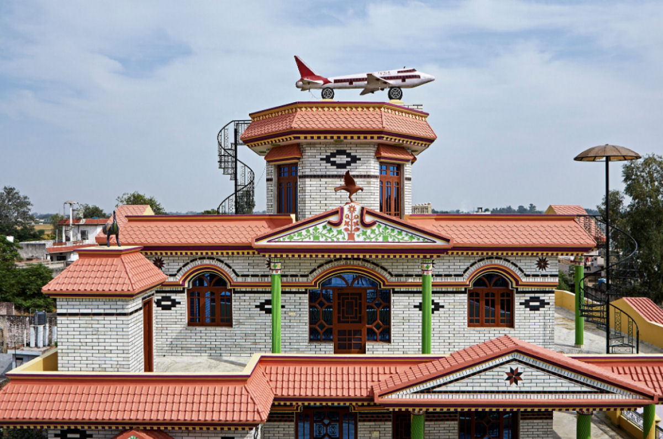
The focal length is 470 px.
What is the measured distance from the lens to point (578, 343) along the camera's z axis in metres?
14.5

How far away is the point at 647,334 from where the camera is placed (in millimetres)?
15180

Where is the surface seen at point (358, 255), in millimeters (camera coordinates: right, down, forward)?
(713, 951, 12133)

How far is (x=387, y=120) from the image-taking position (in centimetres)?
1468

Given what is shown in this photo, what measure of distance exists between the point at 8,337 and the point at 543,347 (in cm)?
2907

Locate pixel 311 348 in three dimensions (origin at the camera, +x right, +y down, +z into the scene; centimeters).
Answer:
(-58, 370, 1337)

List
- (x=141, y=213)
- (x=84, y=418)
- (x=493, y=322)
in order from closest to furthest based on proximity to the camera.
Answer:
(x=84, y=418) → (x=493, y=322) → (x=141, y=213)

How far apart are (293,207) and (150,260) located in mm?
4713

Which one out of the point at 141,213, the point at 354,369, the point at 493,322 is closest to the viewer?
the point at 354,369

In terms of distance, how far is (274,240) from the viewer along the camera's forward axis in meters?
12.1

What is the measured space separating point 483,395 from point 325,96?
1155 cm

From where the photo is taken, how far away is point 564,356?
432 inches

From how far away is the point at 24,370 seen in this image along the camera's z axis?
1053cm

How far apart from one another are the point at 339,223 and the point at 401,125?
15.5ft

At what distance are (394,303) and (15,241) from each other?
237 ft

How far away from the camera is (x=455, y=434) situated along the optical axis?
38.9ft

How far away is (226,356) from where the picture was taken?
13648 millimetres

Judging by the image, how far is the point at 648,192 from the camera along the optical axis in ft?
115

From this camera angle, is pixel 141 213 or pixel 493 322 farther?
pixel 141 213

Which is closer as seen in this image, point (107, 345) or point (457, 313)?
point (107, 345)

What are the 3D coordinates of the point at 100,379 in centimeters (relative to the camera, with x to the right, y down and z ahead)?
(-510, 353, 1028)

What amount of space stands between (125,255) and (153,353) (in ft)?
9.22

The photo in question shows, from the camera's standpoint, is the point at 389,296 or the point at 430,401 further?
the point at 389,296
